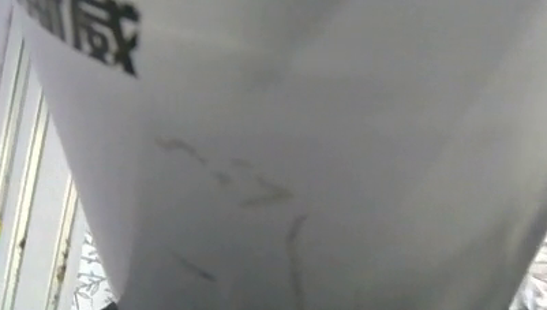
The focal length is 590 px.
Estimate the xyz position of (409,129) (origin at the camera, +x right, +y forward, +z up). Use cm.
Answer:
(1.2, 5.0, 0.2)

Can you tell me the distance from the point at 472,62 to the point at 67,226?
0.348 meters

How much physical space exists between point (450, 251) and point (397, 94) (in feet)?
0.068

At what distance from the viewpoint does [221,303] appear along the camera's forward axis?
0.066 m

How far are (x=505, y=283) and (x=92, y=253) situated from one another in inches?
12.19

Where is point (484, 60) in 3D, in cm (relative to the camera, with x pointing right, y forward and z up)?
(1.7, 4.7, 0.8)

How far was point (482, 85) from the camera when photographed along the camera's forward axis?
0.048 metres

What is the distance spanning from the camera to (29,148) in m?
0.376

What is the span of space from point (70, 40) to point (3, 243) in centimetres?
37.8

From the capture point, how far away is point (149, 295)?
0.073 meters

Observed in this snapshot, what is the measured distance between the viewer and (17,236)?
38.0cm

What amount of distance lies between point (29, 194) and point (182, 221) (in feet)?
1.134

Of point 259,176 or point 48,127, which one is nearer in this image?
point 259,176

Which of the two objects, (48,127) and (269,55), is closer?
(269,55)

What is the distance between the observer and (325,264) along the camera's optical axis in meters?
0.060

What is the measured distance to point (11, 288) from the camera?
381 millimetres

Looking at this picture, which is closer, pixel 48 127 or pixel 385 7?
pixel 385 7

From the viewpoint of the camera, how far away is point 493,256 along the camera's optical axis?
0.063 m

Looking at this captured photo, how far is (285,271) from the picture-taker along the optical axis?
0.061m

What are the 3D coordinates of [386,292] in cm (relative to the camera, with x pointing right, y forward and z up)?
(1.2, 6.2, -1.5)
